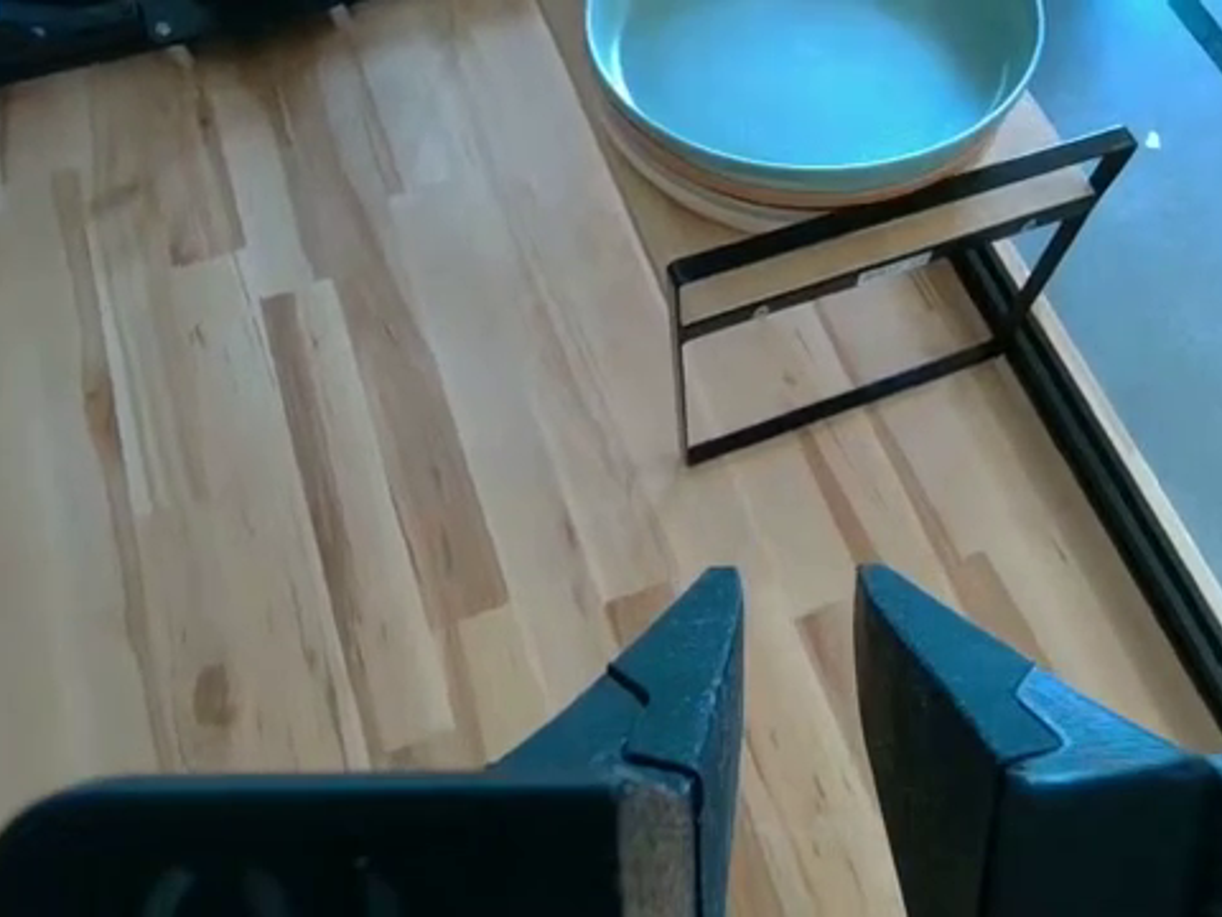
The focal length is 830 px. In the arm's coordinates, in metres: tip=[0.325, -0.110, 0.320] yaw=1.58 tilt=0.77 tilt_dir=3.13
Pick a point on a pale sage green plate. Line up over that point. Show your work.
Pale sage green plate: at (815, 75)
Going straight down, the gripper lands at: (731, 762)
Gap right in the image ≈ 0.029 m
Gap up in the image ≈ 0.259 m
Image right, in the arm's axes = (cos(yaw), sin(yaw)) = (cos(1.58), sin(1.58)) = (-0.009, 1.000)
Image up, in the arm's axes = (-sin(yaw), cos(yaw)) = (-1.000, -0.009)
Move = gap right × image right + gap up × image up = 0.029 × (-0.009, 1.000) + 0.259 × (-1.000, -0.009) = (-0.259, 0.027) m
New position = tip + move = (0.325, -0.110) + (-0.259, 0.027) = (0.066, -0.083) m
Distance to move = √((-0.259)² + 0.027²) = 0.260 m
Lined up to begin with (within 0.02 m)? 0.260 ≥ 0.02, so no
